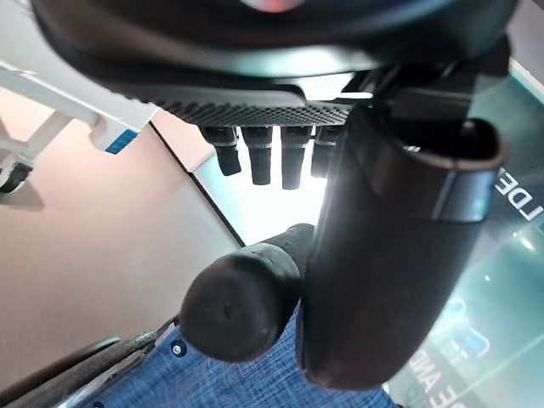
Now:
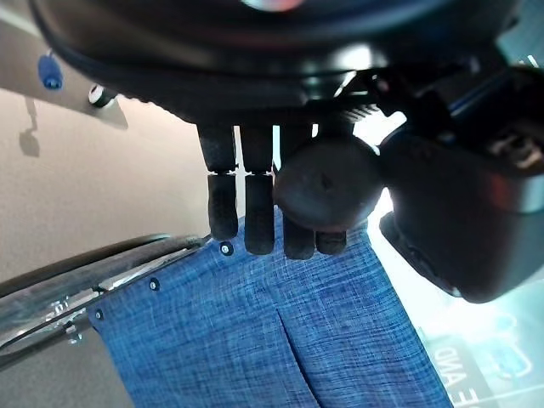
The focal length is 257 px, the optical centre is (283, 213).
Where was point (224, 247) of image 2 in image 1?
[176, 348]
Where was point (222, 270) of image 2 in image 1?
[177, 376]
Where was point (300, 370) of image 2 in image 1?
out of view
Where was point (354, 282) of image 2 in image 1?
hidden
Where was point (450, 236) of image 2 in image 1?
on the gripper
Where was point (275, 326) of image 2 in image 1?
out of view
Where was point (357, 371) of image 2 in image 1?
out of view
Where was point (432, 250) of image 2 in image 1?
on the gripper
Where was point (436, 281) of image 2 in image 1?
on the gripper
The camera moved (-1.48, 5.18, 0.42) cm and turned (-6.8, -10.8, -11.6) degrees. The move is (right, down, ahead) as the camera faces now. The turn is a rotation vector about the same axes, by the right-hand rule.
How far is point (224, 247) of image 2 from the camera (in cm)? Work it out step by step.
Match in image 1: (176, 348)
Lens distortion: small
With the camera's turn undone = (176, 348) rotated by (6.8, 10.8, 11.6) degrees = (214, 288)
Disparity in y = 288 − 247 = 41 px
Pixels from centre = 288 − 213 = 75 px
Depth = (focal length × move down − pixels from centre × move ahead) ÷ disparity = (257 × 5.18 − 75 × 0.42) ÷ 41 = (1331.26 − 31.5) ÷ 41 = 1299.76 ÷ 41 = 31.7 cm
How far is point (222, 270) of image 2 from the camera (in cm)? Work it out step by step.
Match in image 1: (177, 376)
Lens distortion: small
With the camera's turn undone = (177, 376) rotated by (6.8, 10.8, 11.6) degrees = (211, 311)
Disparity in y = 311 − 270 = 41 px
Pixels from centre = 311 − 213 = 98 px
Depth = (focal length × move down − pixels from centre × move ahead) ÷ disparity = (257 × 5.18 − 98 × 0.42) ÷ 41 = (1331.26 − 41.16) ÷ 41 = 1290.1 ÷ 41 = 31.5 cm
